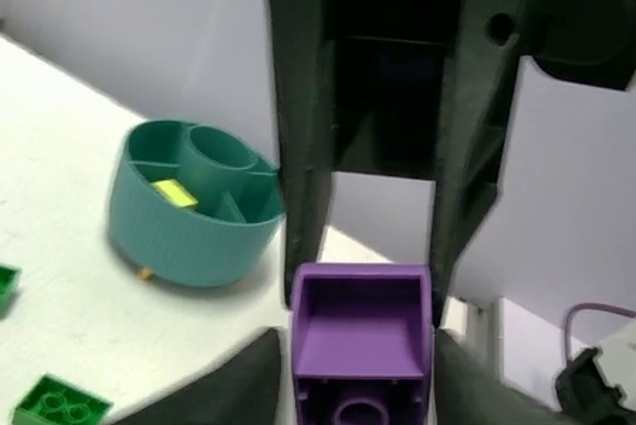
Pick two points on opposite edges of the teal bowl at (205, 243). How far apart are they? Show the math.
True size: about 14.4 cm
Edge pixels: (177, 284), (215, 128)
Apparent size = sqrt((215 - 177)^2 + (284 - 128)^2) = 161 px
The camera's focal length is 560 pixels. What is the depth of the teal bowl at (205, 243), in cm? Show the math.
Distance from the camera = focal length * true size / apparent size = 560 * 14.4 / 161 = 50.1 cm
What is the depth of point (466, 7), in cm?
14.8
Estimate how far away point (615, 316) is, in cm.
77.9
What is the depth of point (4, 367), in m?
0.372
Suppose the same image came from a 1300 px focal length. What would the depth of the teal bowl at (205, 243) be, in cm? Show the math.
Distance from the camera = focal length * true size / apparent size = 1300 * 14.4 / 161 = 116.3 cm
